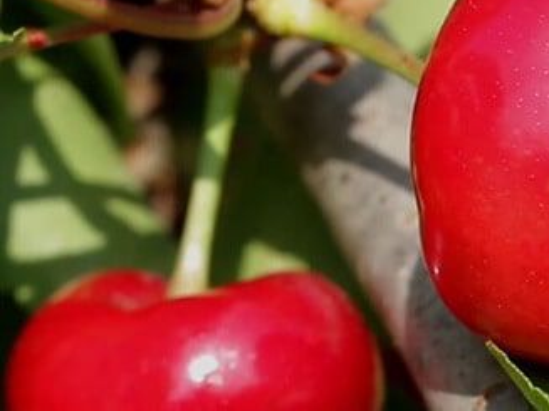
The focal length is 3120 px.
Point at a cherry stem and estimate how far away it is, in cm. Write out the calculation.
Location: (207, 182)
Opposite edges: (185, 296), (230, 64)
Size in the image = √((230 − 185)² + (296 − 64)²) = 236 px
True size ≈ 1.5 cm
Distance = focal length × true size ÷ size in the image = 3120 × 1.5 ÷ 236 = 19.8 cm
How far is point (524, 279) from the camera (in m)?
0.175
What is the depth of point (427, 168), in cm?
17.7
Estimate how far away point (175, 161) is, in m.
0.237
